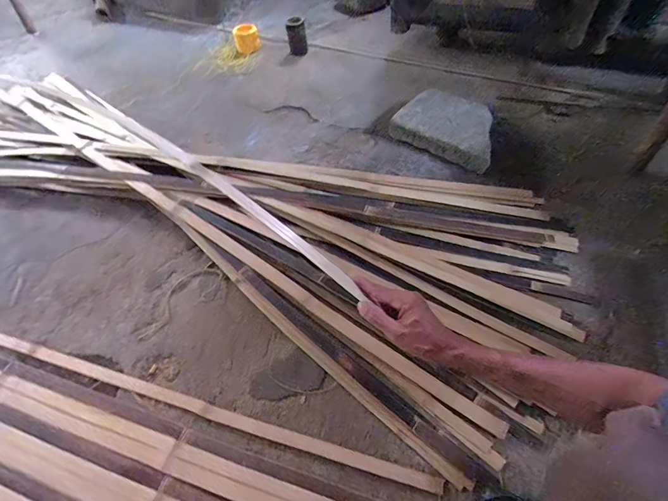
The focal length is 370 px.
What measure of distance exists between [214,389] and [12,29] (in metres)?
2.254

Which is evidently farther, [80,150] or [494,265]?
[80,150]

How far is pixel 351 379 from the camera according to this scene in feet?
2.163

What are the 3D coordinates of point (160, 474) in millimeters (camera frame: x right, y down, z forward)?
(-281, 364, 601)

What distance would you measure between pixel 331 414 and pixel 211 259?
1.418 feet

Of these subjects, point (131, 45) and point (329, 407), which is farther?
point (131, 45)

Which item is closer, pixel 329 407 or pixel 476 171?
pixel 329 407

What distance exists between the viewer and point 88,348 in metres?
0.755

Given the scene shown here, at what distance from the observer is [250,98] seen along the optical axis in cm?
132.9

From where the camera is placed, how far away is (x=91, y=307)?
819 millimetres

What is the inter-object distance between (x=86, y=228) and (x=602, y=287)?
3.963 feet

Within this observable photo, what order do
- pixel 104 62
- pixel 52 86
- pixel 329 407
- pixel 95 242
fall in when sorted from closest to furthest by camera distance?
pixel 329 407, pixel 95 242, pixel 52 86, pixel 104 62

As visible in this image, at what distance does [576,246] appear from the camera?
2.613 feet

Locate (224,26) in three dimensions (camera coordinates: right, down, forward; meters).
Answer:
(-0.474, -0.968, 1.598)

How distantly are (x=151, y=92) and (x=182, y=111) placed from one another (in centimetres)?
19.2

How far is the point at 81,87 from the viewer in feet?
4.581

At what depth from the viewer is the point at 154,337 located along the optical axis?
764 mm

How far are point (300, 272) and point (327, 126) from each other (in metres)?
0.546

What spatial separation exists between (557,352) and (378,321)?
42.1 cm

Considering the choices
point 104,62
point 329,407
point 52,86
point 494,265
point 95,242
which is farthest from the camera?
point 104,62

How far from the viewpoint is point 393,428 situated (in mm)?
621

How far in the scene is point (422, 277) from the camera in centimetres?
76.1

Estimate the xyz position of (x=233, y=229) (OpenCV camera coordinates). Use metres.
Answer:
(-0.228, -0.047, 0.841)
